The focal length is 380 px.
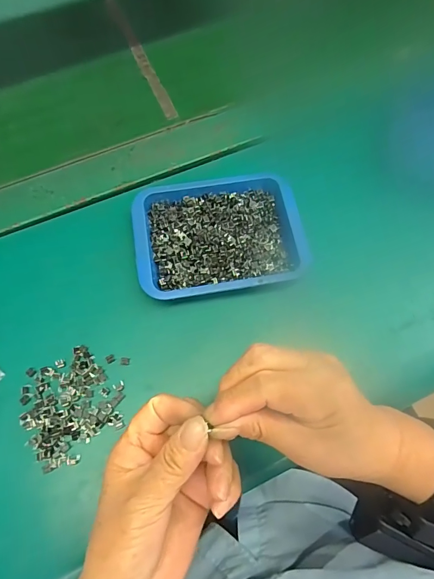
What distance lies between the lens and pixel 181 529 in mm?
233

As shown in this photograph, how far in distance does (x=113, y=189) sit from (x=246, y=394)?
278 mm

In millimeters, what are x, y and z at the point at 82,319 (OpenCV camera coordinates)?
(-129, 29, 362)

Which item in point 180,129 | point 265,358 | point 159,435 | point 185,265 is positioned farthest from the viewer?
point 180,129

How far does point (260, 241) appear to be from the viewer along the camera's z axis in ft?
1.20

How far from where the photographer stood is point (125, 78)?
1.506 feet

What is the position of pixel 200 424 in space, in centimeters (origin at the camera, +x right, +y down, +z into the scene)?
(-0.9, 7.7, 21.5)

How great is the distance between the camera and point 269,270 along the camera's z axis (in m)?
0.36

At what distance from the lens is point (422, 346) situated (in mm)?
347

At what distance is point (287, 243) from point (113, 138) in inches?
9.37

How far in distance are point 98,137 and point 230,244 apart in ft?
0.71

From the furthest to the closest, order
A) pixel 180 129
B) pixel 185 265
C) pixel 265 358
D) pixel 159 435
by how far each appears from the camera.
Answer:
pixel 180 129 > pixel 185 265 > pixel 159 435 > pixel 265 358

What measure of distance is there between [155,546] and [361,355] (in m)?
0.23

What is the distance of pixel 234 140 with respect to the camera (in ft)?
1.37

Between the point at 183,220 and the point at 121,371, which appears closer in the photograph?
the point at 121,371

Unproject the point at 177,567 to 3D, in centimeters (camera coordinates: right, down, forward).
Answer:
(-2.3, 16.5, 22.5)

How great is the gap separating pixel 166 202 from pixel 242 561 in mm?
357

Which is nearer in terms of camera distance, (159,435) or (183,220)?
(159,435)

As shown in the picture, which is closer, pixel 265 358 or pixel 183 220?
pixel 265 358

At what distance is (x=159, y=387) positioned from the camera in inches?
12.68

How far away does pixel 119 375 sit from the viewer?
32.7 cm

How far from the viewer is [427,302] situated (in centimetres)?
36.0

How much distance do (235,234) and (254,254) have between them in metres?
0.03
